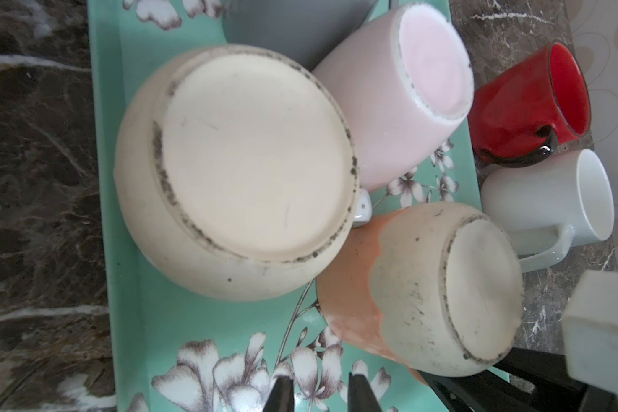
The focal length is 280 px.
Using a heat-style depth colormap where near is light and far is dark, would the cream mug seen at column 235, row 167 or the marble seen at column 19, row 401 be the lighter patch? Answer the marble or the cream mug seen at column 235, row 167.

the cream mug

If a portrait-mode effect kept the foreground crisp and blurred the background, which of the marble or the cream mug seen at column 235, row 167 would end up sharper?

the cream mug

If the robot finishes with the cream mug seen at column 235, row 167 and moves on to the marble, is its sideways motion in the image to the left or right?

left

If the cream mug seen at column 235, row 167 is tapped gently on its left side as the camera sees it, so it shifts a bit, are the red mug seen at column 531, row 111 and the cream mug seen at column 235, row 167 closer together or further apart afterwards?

closer together

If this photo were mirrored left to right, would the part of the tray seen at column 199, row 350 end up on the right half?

yes

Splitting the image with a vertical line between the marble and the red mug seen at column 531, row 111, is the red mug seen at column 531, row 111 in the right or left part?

right

